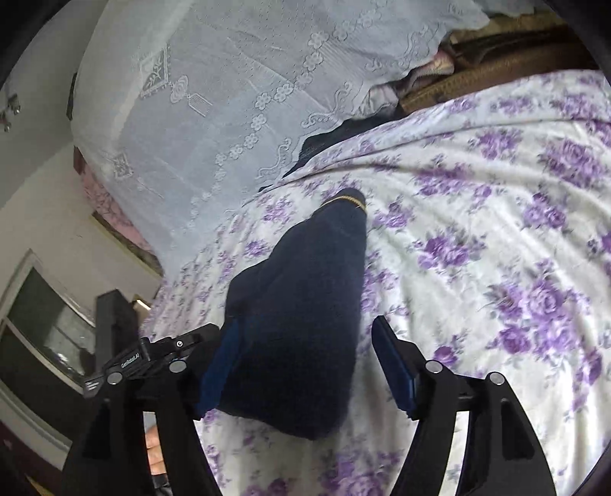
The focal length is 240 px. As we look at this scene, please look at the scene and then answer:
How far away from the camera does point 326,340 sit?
0.146 metres

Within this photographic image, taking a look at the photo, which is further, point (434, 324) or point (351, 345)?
point (351, 345)

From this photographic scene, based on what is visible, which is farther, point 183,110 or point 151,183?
point 151,183

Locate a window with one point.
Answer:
(42, 317)

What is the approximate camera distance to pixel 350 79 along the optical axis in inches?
15.22

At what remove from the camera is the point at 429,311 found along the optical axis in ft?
0.459

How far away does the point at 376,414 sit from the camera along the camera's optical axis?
0.378 feet

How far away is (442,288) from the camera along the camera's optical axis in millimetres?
144

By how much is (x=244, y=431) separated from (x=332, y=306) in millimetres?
145

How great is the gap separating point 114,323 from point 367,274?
250 millimetres

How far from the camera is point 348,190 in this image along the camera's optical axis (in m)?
0.295

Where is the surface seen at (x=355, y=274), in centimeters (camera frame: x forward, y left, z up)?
(19.5, -4.1, -1.3)

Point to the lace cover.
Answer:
(228, 95)

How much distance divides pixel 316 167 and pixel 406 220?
9.80 inches

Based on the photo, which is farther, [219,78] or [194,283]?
[194,283]

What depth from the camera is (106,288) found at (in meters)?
1.188

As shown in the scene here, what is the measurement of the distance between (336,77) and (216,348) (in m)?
0.536

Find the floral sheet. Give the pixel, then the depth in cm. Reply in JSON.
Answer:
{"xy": [496, 236], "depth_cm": 13.1}

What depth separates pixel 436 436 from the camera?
0.142 feet

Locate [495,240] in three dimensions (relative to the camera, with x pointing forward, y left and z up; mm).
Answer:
(131, -137, 14)
